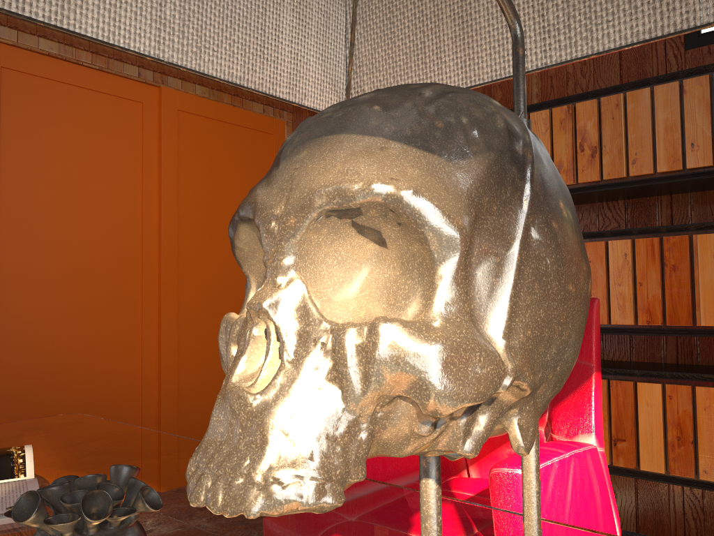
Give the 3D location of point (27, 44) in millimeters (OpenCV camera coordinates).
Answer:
(-1429, -969, 2681)

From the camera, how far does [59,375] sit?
276cm

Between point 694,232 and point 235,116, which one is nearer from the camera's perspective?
point 694,232

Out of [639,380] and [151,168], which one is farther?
[151,168]

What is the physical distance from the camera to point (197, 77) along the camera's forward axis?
3.34m

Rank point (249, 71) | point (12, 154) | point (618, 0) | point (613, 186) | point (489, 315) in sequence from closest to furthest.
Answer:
point (489, 315) → point (618, 0) → point (249, 71) → point (613, 186) → point (12, 154)

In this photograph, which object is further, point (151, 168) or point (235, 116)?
point (235, 116)

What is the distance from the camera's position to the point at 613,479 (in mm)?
2566

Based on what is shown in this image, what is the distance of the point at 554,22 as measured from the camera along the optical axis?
1.17 ft

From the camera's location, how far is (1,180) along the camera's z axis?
261 centimetres

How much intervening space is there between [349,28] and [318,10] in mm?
30

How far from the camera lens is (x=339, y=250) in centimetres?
21

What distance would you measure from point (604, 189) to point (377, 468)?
55.6 inches

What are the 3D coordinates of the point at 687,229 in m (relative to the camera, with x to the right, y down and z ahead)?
(1.15, -0.13, 2.15)

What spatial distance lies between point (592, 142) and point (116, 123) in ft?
7.19

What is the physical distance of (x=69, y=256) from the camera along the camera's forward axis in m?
2.82

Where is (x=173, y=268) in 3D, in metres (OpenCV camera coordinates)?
(-0.94, 0.00, 3.19)

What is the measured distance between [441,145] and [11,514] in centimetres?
47

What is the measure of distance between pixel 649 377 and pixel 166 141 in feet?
8.14

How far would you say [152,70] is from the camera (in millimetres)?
3130

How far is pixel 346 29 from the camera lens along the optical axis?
46 centimetres

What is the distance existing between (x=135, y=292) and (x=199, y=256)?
41 centimetres

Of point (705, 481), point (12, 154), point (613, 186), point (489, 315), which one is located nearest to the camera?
point (489, 315)
